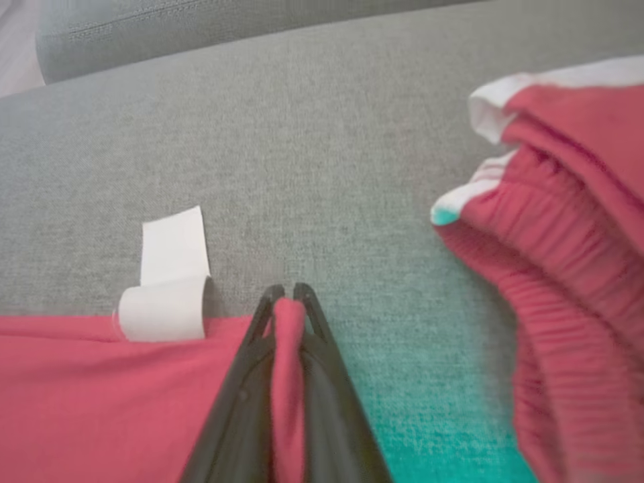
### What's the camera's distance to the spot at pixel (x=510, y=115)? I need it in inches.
3.8 inches

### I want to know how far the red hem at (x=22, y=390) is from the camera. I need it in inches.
3.7 inches

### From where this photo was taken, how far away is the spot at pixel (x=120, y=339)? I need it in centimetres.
10.3 centimetres

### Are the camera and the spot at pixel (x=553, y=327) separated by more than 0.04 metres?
yep

